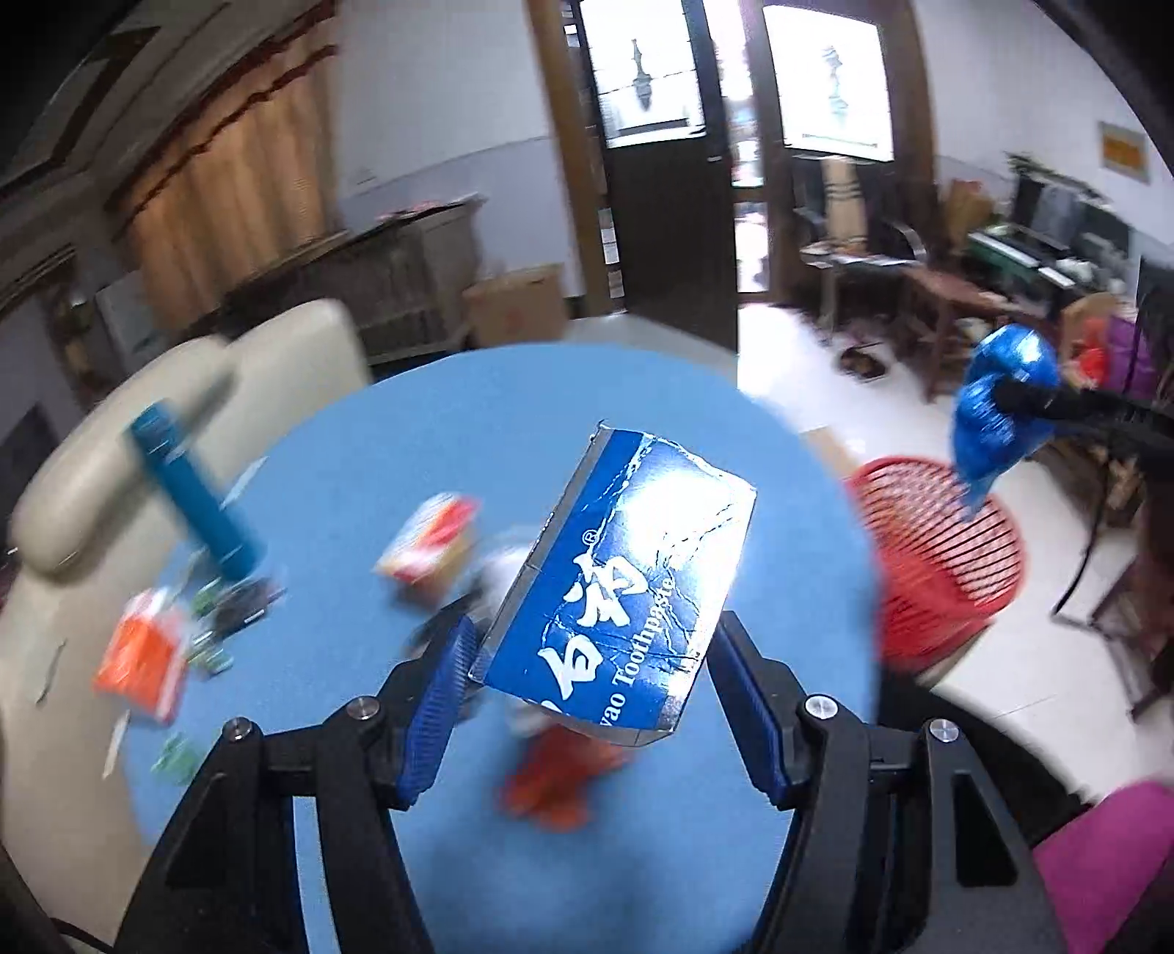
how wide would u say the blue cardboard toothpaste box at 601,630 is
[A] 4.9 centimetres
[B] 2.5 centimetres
A
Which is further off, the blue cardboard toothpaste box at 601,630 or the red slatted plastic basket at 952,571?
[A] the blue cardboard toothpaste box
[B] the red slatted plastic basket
B
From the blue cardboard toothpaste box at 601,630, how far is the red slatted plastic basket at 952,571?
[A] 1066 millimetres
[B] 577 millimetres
B
